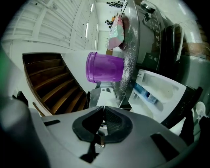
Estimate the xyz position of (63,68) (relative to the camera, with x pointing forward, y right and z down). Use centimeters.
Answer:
(129.0, -132.4, -46.2)

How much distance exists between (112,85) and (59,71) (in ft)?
5.315

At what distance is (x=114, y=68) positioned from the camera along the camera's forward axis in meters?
0.211

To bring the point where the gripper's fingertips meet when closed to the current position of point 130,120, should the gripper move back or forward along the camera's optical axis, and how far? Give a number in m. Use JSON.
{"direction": "back", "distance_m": 0.055}

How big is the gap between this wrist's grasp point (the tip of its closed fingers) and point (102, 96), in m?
0.407

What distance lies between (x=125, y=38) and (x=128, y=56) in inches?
4.50

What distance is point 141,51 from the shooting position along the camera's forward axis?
0.112 meters

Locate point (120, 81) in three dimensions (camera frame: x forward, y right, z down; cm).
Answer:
(23.4, 7.8, -0.5)

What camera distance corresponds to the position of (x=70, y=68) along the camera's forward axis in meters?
1.456

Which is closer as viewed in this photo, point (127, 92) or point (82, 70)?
point (127, 92)

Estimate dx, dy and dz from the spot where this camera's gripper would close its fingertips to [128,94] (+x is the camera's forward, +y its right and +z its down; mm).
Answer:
(92, 110, -2)

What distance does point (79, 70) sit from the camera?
59.52 inches

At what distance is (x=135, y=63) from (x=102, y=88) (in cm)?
63.1

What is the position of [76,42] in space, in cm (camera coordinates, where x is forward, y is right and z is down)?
(198.3, -150.0, -208.9)

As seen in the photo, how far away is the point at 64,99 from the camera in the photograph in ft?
3.115

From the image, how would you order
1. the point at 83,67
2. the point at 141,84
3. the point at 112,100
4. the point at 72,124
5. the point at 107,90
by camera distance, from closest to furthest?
the point at 72,124
the point at 141,84
the point at 112,100
the point at 107,90
the point at 83,67

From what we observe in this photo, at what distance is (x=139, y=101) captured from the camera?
0.643 ft

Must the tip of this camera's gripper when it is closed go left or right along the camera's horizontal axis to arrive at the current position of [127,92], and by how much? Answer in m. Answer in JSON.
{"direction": "right", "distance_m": 0.100}

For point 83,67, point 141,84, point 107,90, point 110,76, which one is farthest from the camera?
point 83,67

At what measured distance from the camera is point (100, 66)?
0.202 m

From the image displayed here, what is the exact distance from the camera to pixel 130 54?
15.0cm

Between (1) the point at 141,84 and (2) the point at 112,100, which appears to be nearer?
(1) the point at 141,84

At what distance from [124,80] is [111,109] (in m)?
0.140

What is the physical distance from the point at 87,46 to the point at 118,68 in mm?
4181

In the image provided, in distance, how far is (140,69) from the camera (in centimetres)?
15.9

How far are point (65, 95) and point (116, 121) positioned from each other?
145.9cm

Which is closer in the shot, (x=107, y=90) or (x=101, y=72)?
(x=101, y=72)
